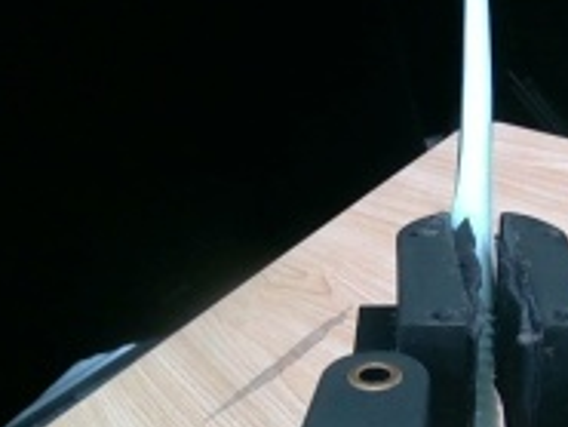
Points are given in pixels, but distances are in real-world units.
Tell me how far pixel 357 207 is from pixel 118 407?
0.183 m

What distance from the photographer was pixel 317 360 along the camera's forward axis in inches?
13.04

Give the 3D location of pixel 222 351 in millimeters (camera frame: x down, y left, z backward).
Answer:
(73, 31, -362)

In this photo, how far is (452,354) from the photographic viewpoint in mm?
76

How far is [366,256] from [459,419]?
312mm

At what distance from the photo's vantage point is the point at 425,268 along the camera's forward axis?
89 millimetres

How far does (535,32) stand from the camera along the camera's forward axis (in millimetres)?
1227

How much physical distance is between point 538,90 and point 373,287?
1.078 m

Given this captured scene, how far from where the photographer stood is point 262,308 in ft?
1.246

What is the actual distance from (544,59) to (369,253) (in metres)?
1.026

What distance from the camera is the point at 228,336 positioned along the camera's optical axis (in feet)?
1.219

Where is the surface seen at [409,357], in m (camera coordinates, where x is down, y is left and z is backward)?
(0.017, -0.015, -0.077)

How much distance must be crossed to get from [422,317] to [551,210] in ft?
1.041

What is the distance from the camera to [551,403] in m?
0.072

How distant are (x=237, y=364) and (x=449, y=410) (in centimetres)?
28.2

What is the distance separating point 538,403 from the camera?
0.239 feet

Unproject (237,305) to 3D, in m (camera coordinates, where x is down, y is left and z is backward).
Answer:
(0.053, 0.024, -0.391)

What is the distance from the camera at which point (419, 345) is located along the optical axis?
0.077 metres
